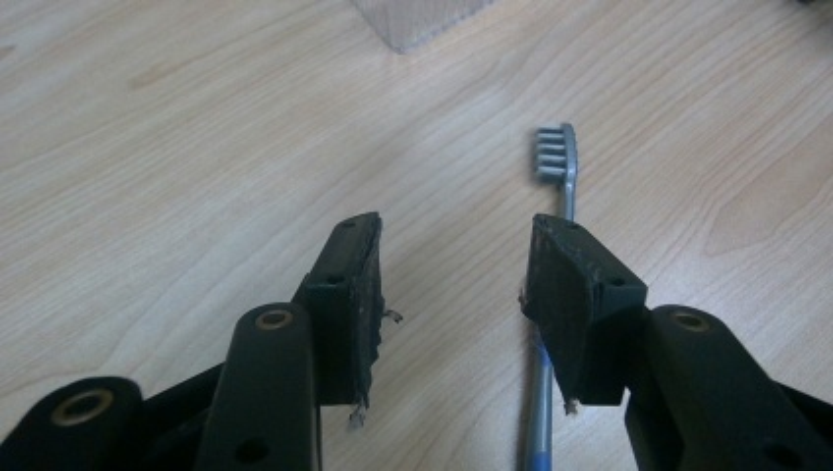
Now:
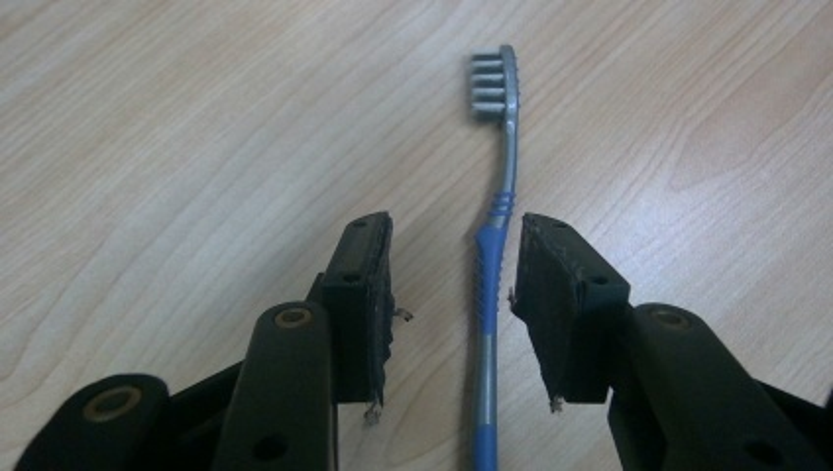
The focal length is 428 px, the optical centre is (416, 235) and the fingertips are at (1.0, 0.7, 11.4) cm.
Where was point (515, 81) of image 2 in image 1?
[574, 152]
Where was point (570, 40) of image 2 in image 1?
[617, 125]
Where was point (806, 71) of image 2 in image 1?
[816, 167]
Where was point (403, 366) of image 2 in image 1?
[463, 392]
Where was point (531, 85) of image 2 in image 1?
[585, 157]
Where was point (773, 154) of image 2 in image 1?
[793, 232]
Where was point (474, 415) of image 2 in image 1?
[529, 443]
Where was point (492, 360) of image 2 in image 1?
[548, 390]
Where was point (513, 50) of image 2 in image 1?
[572, 127]
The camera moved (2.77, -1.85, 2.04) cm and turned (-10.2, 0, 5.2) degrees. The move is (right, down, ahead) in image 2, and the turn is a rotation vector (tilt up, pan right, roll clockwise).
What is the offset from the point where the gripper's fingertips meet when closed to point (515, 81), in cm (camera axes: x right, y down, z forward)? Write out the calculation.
Same point in image 1: (574, 152)
Lens distortion: small
Corrected for the turn = (574, 152) rotated by (10.2, 0, -5.2) degrees = (571, 54)
Disparity in x = 571 - 515 = 56 px
Pixels from centre = 571 - 416 = 155 px
Depth = (focal length × move right - pixels from centre × move ahead) / disparity = (428 × 2.77 - 155 × 2.04) / 56 = (1185.56 - 316.2) / 56 = 869.36 / 56 = 15.5 cm
Right of the camera = (x - centre x) × depth / focal length = (515 - 416) × 15.5 / 428 = 3.6 cm
Down from the camera = (y - centre y) × depth / focal length = (81 - 235) × 15.5 / 428 = -5.6 cm
From the fingertips = (right, down, depth) - fingertips = (3.6, -5.6, 15.5) - (1.0, 0.7, 11.4) = (2.6, -6.3, 4.1) cm
If I closed now, would that point be between the fingertips? no
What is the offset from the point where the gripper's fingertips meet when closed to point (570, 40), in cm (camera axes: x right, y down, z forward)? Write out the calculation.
Same point in image 1: (617, 125)
Lens distortion: small
Corrected for the turn = (617, 125) rotated by (10.2, 0, -5.2) degrees = (616, 19)
Disparity in x = 616 - 570 = 46 px
Pixels from centre = 616 - 416 = 200 px
Depth = (focal length × move right - pixels from centre × move ahead) / disparity = (428 × 2.77 - 200 × 2.04) / 46 = (1185.56 - 408) / 46 = 777.56 / 46 = 16.9 cm
Right of the camera ≈ 6.2 cm
Down from the camera ≈ -7.9 cm
From the fingertips = (right, down, depth) - fingertips = (6.2, -7.9, 16.9) - (1.0, 0.7, 11.4) = (5.2, -8.6, 5.5) cm
If I closed now, would that point be between the fingertips? no
